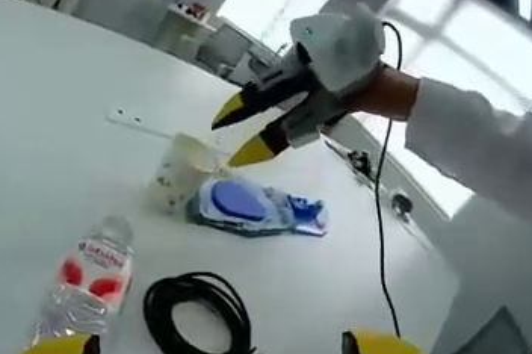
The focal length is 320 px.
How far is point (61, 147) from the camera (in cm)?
36.1
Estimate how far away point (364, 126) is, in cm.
255.2
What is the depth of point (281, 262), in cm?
46.7
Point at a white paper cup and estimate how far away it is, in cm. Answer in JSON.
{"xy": [189, 161], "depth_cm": 34.7}
